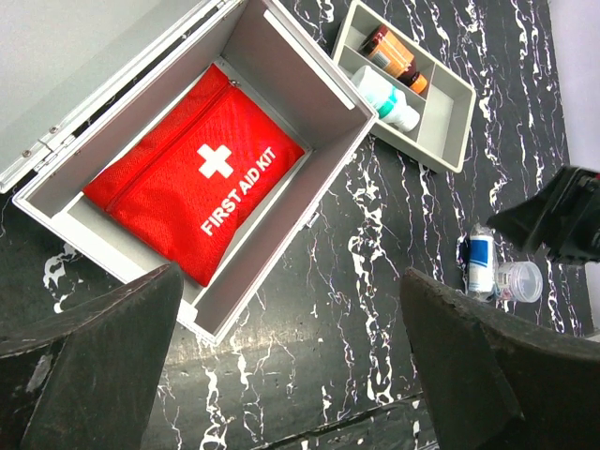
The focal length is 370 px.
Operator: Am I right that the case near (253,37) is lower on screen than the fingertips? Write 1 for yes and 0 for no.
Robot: 0.
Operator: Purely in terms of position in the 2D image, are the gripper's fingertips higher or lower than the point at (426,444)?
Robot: The gripper's fingertips are higher in the 2D image.
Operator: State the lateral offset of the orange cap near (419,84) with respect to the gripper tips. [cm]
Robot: About 16.8 cm right.
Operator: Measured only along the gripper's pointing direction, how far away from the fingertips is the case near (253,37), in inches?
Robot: That'd be 10.9 in.
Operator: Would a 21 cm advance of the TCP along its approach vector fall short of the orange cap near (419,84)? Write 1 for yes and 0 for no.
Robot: 1
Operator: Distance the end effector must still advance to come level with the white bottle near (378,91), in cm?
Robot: 33.1 cm along the approach axis.
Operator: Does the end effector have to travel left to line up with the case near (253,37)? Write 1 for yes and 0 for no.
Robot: 1
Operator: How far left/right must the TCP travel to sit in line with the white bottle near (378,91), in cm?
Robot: It comes to 10.2 cm right.
